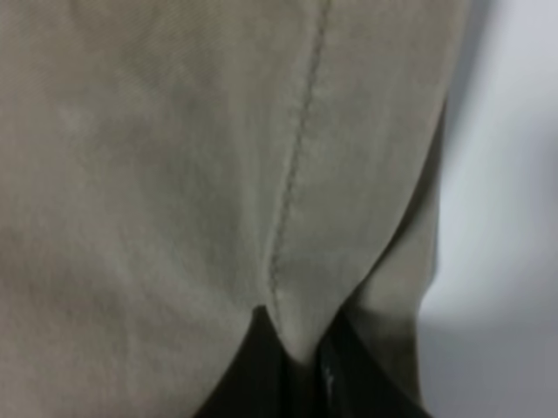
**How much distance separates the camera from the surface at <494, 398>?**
11.4 centimetres

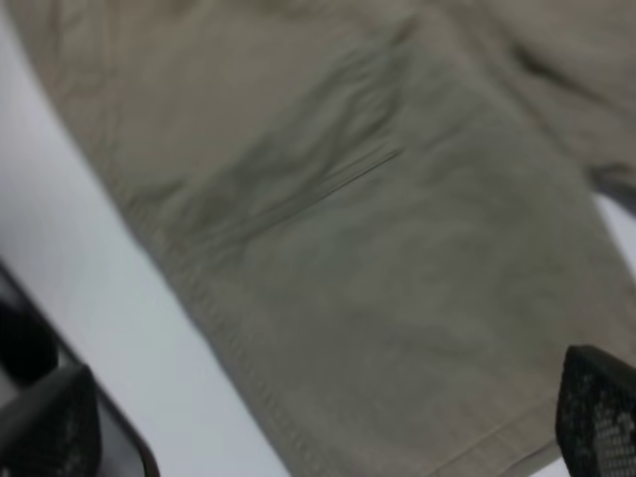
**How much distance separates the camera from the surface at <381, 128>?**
34.3 centimetres

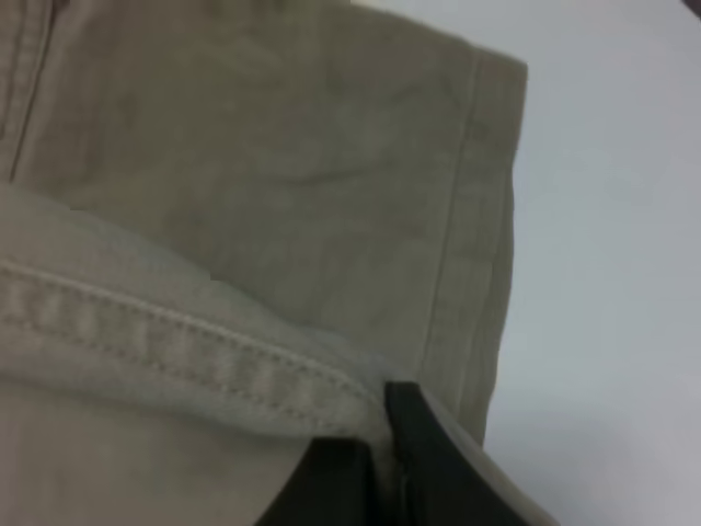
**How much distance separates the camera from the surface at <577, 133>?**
27.7 centimetres

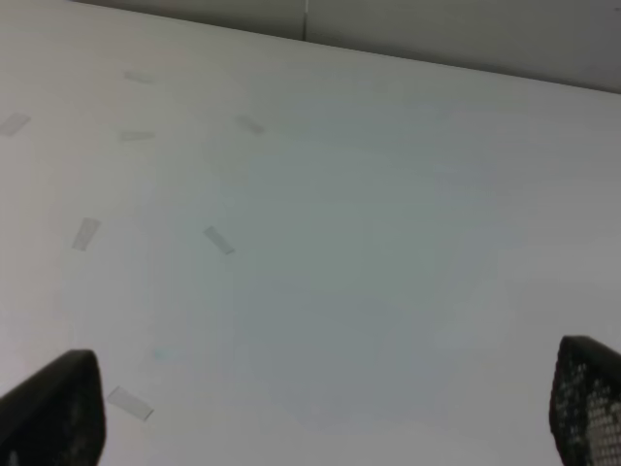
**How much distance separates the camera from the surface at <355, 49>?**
65.4 centimetres

